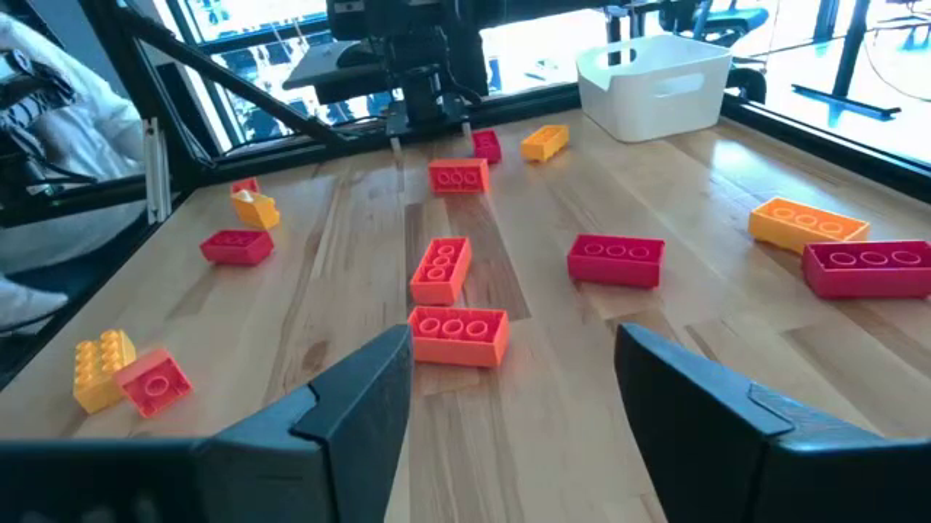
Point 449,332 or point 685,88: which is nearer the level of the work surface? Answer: Point 449,332
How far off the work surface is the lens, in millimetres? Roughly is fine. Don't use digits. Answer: Two hundred seventeen millimetres
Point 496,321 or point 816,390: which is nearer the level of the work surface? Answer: Point 816,390
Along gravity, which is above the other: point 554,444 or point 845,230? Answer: Point 845,230
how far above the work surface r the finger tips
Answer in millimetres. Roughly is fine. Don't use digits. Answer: One hundred forty-one millimetres
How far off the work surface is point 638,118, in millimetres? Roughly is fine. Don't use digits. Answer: Thirty millimetres
